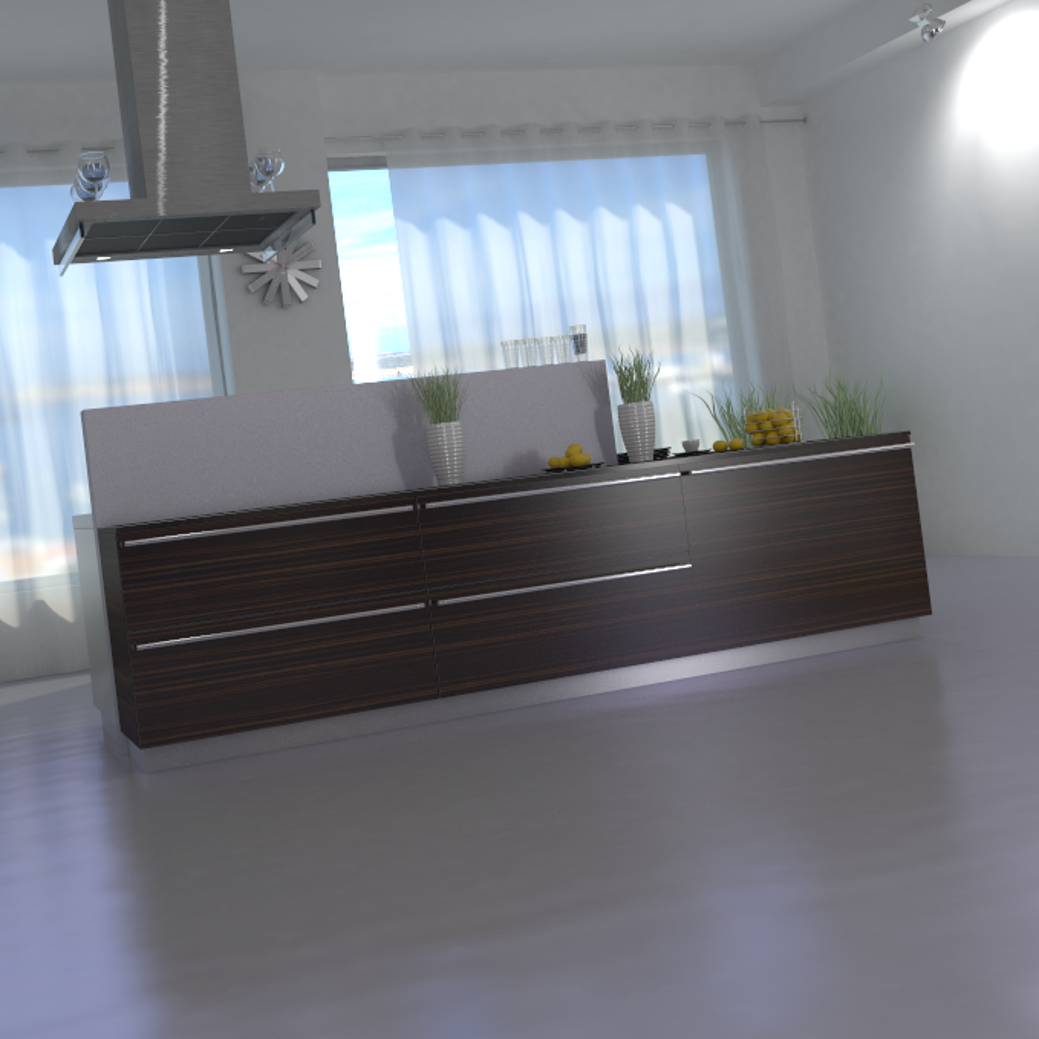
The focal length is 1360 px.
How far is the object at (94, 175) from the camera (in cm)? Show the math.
Edges: (91, 150), (91, 200)
True size ≈ 19.9 cm
Size in the image = 200 − 150 = 50 px
Distance from the camera = focal length × true size ÷ size in the image = 1360 × 19.9 ÷ 50 = 541.3 cm
